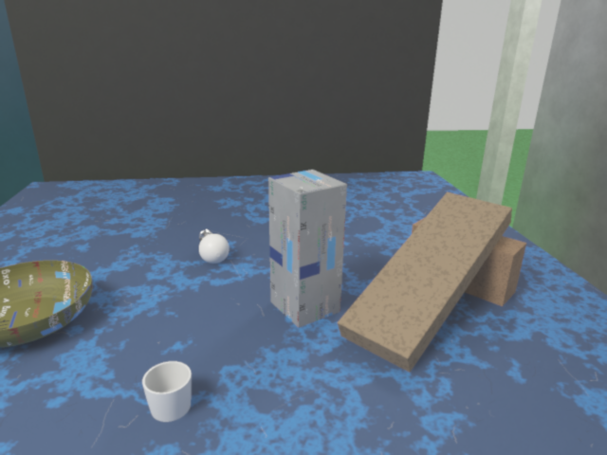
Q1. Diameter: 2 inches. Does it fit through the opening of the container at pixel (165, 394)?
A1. No.

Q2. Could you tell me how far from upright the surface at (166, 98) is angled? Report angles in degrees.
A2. 0

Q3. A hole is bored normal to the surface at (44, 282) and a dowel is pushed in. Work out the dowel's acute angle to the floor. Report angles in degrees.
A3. 48

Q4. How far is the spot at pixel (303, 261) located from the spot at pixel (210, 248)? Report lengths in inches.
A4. 6

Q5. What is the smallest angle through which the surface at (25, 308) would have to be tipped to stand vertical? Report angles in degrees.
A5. 90

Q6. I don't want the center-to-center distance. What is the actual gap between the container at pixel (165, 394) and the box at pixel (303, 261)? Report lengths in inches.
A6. 4

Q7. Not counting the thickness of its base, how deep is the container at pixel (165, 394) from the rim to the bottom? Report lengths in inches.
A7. 1

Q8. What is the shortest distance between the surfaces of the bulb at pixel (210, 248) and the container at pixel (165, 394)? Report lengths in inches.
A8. 7

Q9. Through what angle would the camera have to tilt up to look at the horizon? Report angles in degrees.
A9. 23

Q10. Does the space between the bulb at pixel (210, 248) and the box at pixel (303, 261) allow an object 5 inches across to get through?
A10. No.

